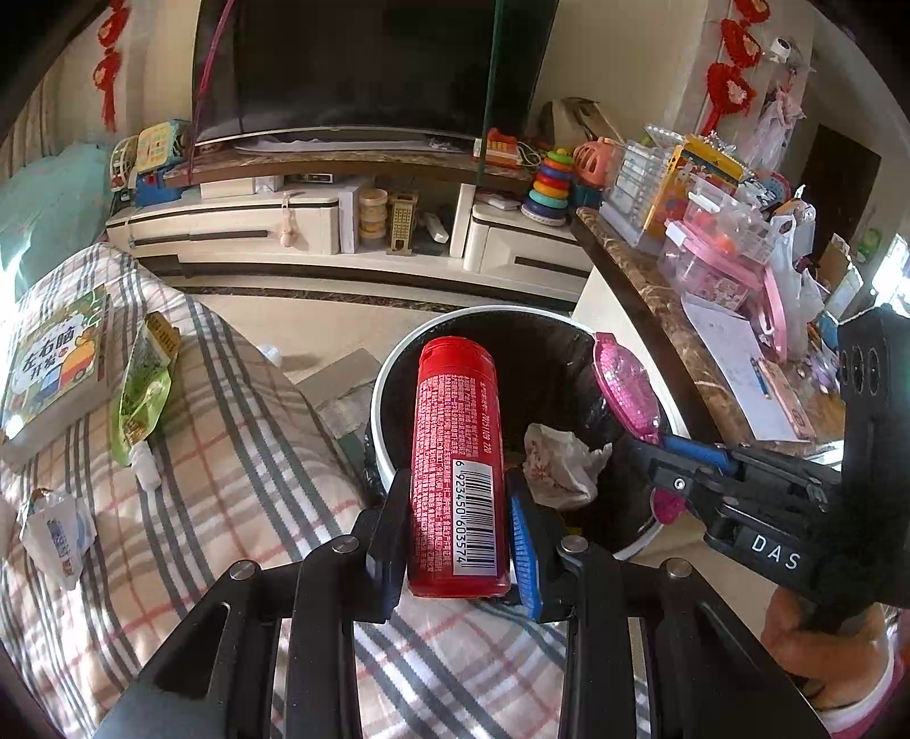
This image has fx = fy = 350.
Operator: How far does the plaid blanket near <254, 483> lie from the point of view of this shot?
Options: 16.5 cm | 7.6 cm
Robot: 16.5 cm
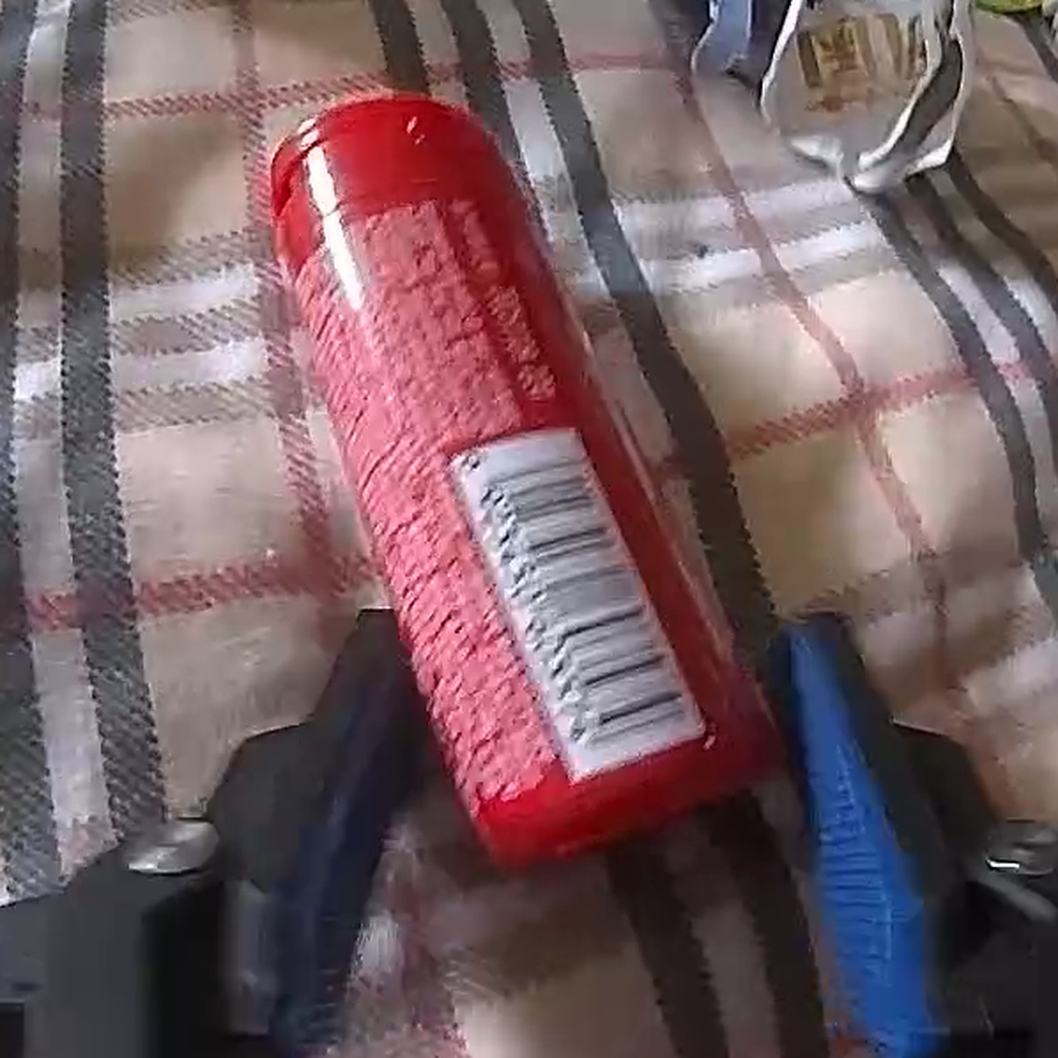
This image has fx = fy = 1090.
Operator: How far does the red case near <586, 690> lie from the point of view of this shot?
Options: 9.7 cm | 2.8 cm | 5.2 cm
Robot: 9.7 cm
